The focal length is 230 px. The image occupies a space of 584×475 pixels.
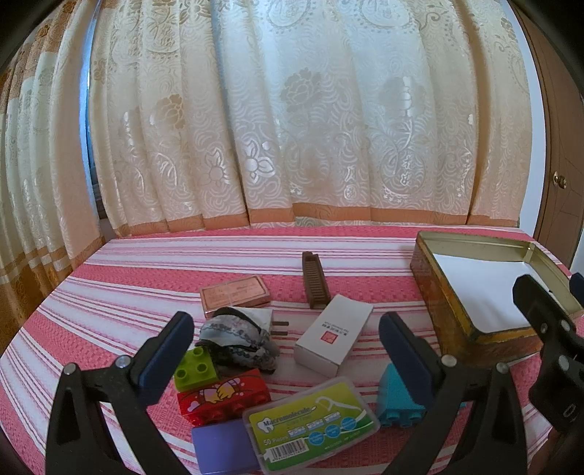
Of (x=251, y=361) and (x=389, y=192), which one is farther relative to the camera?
(x=389, y=192)

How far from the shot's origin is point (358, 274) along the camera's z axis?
287 mm

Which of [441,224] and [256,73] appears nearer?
[256,73]

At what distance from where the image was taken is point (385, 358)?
0.168 meters

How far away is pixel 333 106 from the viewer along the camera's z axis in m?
0.316

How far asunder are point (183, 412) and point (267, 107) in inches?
16.13

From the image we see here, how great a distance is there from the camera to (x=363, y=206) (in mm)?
413

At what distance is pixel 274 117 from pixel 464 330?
43.3 centimetres

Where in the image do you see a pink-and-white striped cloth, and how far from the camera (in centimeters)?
[146, 270], 32.1 centimeters

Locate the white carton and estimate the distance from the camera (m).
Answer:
[334,334], 0.171 m

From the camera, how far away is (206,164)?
0.374 meters

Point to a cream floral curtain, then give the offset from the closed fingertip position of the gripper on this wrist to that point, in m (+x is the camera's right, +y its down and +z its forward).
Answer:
[292, 121], offset (0.013, -0.272, 0.234)

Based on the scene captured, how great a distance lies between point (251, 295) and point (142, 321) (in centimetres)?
14.2

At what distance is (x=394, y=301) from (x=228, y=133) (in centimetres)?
36.7

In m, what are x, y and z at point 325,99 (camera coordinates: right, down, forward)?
(0.068, -0.254, 0.314)

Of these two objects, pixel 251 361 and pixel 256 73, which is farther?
pixel 256 73

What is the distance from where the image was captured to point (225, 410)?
116mm

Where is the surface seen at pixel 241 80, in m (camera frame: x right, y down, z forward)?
(-0.072, -0.279, 0.287)

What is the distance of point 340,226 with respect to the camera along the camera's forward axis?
0.431 m

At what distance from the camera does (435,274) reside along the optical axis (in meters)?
0.199
